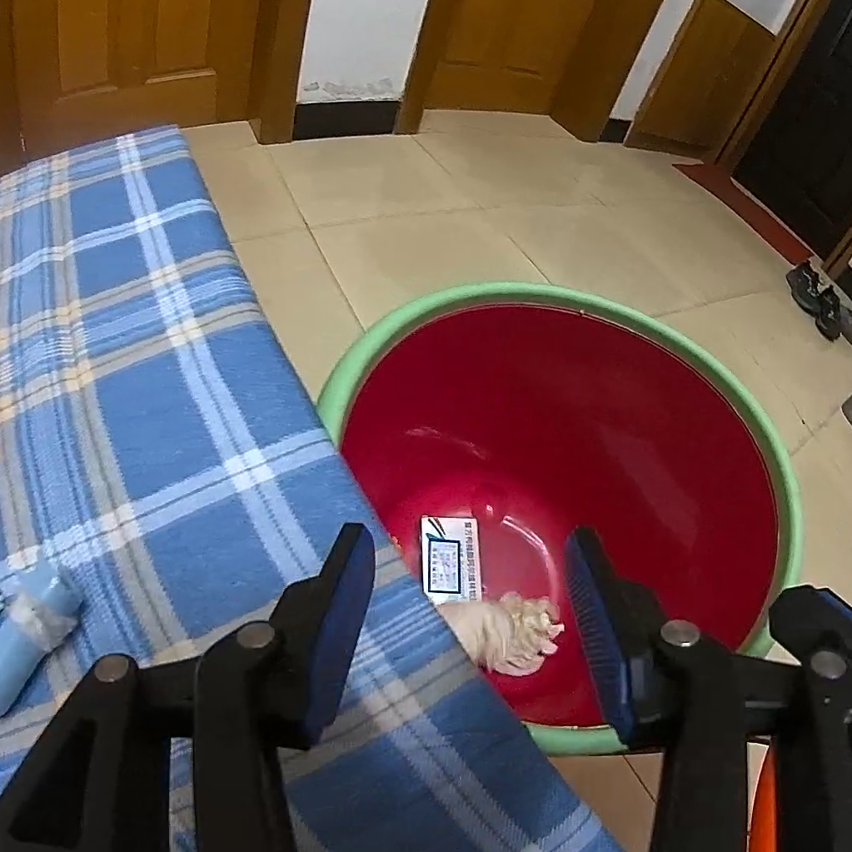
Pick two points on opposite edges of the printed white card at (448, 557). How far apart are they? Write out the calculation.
Actual size: about 5.0 cm
Edges: (419, 560), (478, 556)
Apparent size = sqrt((478 - 419)^2 + (560 - 556)^2) = 59 px
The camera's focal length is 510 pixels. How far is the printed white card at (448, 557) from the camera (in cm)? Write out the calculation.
Distance = focal length * actual size / apparent size = 510 * 5.0 / 59 = 43.2 cm
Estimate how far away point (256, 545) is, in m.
0.14
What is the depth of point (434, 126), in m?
1.62
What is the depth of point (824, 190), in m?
2.00
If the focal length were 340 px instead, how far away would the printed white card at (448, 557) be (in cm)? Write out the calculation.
Distance = focal length * actual size / apparent size = 340 * 5.0 / 59 = 28.8 cm
